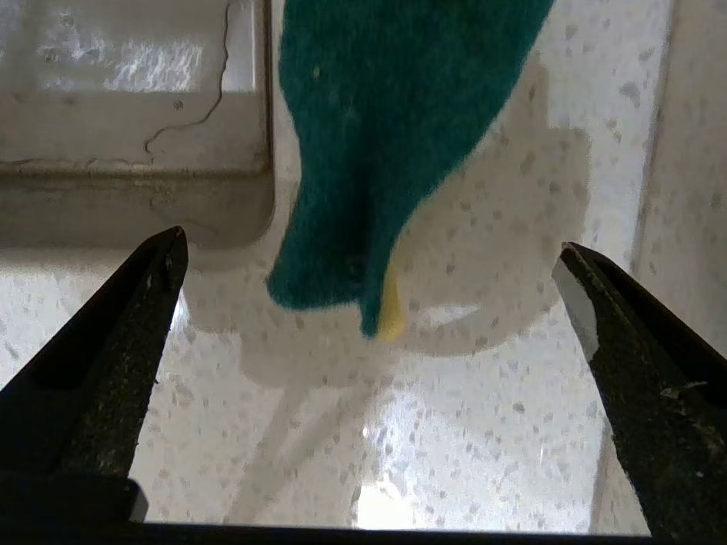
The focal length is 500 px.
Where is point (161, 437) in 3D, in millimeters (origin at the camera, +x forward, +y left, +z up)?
(137, 57, -47)

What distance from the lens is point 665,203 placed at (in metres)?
0.147

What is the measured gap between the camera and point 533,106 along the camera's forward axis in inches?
5.57

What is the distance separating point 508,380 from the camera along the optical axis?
0.499 ft

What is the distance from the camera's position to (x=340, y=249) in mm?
122

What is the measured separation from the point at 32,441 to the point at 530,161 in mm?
133

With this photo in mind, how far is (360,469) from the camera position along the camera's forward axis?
14.8 cm

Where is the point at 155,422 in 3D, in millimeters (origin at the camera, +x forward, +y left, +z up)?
(136, 59, -42)

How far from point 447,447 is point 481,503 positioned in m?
0.023

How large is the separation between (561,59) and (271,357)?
11.6 cm

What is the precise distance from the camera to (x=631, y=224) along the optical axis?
15.1cm

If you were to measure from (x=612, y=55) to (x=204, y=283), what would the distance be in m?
0.130

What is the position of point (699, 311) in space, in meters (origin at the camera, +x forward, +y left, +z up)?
(0.137, -0.089, -0.010)

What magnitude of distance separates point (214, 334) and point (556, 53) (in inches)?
4.80

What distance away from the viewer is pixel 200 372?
0.134m

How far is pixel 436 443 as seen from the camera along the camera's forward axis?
15.1 cm

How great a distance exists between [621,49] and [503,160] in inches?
1.81

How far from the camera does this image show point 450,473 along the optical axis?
15.3 centimetres
